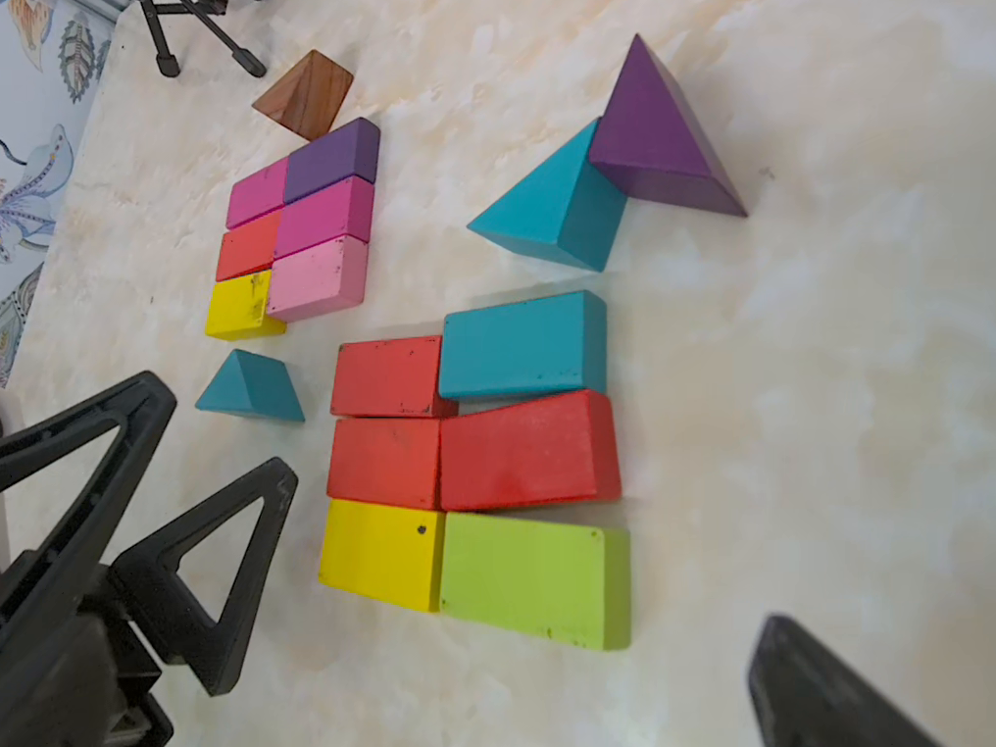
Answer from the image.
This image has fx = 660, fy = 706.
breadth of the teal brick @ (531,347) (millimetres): 29
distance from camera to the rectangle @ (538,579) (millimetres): 193
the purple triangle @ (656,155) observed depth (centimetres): 19.1
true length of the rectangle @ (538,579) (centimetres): 6.0
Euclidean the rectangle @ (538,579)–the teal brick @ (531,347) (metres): 0.066
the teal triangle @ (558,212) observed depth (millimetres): 206
